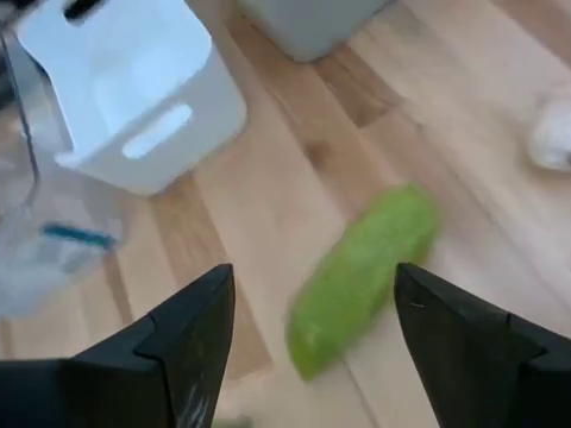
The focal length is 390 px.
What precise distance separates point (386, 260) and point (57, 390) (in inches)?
7.46

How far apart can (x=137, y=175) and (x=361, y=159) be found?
170 millimetres

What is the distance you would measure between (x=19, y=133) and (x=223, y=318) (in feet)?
1.485

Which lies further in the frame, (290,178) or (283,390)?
(290,178)

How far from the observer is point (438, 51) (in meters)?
0.285

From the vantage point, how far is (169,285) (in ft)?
0.967

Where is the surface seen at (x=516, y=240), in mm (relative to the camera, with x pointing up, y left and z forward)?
(-16, -136, 226)

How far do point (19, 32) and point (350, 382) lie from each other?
0.397 metres

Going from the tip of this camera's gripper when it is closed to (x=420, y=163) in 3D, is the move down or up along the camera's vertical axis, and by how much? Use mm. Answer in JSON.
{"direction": "up", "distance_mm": 53}

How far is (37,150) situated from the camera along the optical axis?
0.241 m

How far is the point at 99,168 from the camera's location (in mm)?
268

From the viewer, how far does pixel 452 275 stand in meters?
0.231

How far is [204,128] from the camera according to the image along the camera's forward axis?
0.957 ft

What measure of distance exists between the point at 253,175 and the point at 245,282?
8.4 centimetres

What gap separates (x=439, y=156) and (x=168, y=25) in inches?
11.92

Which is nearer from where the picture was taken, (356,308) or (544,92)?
(356,308)

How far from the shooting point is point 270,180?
0.972 ft

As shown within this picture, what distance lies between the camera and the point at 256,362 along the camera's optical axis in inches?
9.95

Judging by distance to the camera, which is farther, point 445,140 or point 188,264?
point 188,264

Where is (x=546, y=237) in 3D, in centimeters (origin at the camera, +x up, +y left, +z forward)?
(-1.3, -15.0, 22.1)

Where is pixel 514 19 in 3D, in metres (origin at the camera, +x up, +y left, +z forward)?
(0.138, -0.162, 0.273)

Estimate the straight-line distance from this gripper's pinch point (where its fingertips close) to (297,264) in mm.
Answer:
158

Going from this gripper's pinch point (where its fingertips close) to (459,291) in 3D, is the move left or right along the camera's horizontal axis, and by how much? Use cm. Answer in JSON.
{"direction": "right", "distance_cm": 2.9}

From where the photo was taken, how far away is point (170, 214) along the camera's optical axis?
12.49 inches

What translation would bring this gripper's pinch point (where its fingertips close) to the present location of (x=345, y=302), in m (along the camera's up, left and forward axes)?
(-0.028, -0.023, 0.097)

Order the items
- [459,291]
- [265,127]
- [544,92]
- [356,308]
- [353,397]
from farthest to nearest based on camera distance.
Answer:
[265,127] > [544,92] > [353,397] > [356,308] > [459,291]

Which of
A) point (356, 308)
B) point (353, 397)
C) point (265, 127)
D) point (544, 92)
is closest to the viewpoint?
point (356, 308)
